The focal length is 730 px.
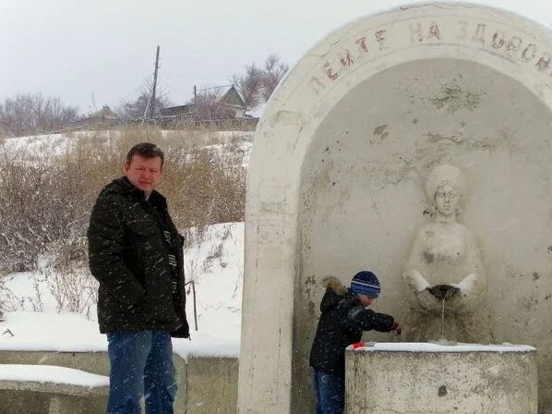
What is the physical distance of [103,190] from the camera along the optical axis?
3900 millimetres

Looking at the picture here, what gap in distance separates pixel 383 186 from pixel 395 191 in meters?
0.11

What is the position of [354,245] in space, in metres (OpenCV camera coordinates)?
(0.66, 0.32, 6.12)

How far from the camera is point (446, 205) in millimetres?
5734

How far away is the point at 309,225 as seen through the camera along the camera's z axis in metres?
5.95

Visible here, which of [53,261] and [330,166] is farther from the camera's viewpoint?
[53,261]

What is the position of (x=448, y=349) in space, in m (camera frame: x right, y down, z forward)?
(1.03, 0.85, 4.27)

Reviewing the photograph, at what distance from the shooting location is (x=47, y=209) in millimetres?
12136

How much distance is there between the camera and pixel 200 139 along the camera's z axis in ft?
64.7

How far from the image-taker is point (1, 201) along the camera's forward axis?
11941 millimetres

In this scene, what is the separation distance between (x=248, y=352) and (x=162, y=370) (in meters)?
1.15

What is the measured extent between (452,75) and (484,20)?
575 mm

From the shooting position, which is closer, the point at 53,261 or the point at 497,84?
the point at 497,84

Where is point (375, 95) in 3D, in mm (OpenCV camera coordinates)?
(793, -887, 5795)

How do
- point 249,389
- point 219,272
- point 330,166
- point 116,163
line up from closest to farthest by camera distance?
point 249,389 → point 330,166 → point 219,272 → point 116,163

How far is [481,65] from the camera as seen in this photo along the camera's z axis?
5340 millimetres

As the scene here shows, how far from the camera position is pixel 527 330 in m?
5.69

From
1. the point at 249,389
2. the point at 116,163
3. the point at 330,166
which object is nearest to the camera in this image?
the point at 249,389

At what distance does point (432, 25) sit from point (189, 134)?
1454cm

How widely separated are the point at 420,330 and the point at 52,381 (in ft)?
9.29

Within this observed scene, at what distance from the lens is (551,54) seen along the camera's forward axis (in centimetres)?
512

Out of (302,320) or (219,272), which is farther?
(219,272)

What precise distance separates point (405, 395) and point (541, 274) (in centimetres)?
206
